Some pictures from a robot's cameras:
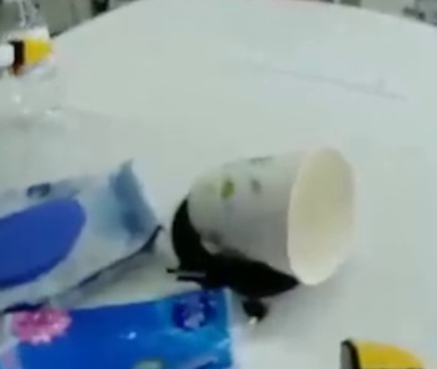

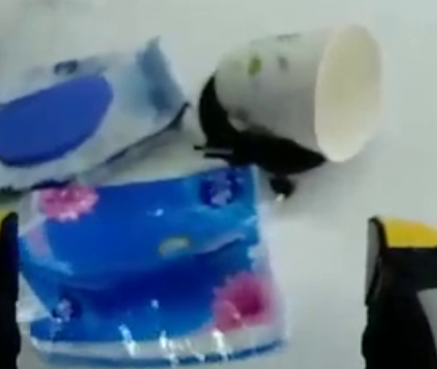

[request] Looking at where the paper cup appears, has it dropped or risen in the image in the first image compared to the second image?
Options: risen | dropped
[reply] dropped
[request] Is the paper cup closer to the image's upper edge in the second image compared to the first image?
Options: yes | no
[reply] yes
